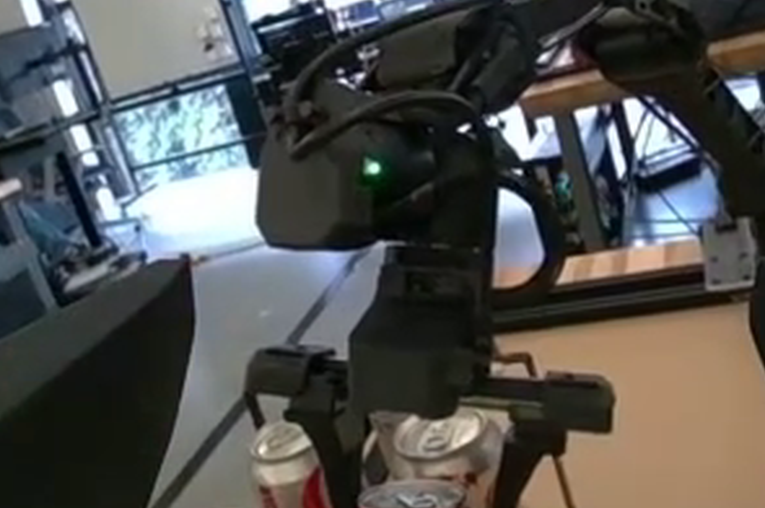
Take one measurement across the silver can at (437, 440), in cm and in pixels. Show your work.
Actual size ≈ 5.3 cm
Endpoints: (405, 421), (494, 474)
Size in the image = sqrt((494 - 405)^2 + (474 - 421)^2) = 104 px
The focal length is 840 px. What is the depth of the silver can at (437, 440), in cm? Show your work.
Distance from the camera = focal length * actual size / size in the image = 840 * 5.3 / 104 = 42.8 cm
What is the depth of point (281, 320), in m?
3.420
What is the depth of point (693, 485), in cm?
61.8
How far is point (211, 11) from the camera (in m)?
4.360
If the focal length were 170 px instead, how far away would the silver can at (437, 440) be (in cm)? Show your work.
Distance from the camera = focal length * actual size / size in the image = 170 * 5.3 / 104 = 8.7 cm
